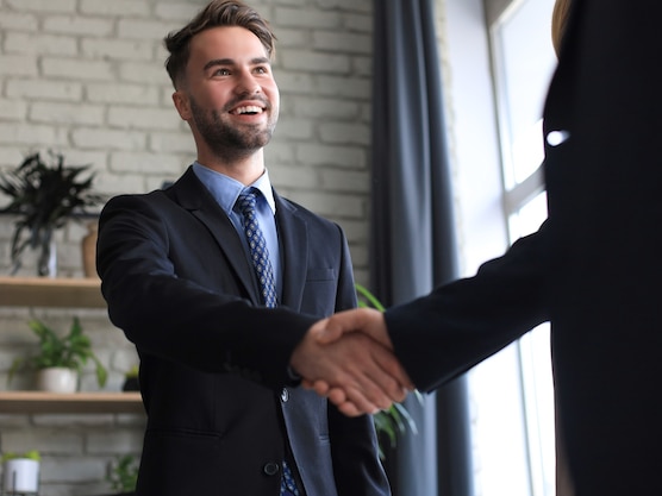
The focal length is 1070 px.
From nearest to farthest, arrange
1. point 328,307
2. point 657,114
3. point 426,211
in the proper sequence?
1. point 657,114
2. point 328,307
3. point 426,211

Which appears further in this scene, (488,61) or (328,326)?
(488,61)

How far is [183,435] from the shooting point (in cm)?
173

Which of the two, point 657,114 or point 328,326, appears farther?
point 328,326

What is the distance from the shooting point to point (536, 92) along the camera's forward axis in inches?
160

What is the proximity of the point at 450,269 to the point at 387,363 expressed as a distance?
2.04 m

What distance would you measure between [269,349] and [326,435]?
0.34 metres

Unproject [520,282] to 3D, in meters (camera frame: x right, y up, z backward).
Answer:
(0.27, -0.05, -1.52)

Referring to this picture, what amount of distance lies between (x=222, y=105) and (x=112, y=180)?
2.02 m

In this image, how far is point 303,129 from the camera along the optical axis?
14.0 ft

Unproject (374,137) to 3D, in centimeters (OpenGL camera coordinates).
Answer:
(17, 43, -415)

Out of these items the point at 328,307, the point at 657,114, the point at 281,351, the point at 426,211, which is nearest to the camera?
the point at 657,114

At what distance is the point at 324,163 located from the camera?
423cm

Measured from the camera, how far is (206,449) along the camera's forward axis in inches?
67.7

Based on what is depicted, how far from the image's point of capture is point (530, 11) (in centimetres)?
409

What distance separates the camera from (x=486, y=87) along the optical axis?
14.0ft

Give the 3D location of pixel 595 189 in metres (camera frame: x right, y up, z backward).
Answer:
(0.27, 0.06, -1.08)

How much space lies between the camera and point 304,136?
425cm

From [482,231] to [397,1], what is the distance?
93 centimetres

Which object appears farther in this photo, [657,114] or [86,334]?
[86,334]

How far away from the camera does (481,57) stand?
4.30 metres

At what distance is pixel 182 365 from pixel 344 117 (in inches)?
105

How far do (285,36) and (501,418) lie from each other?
5.79ft
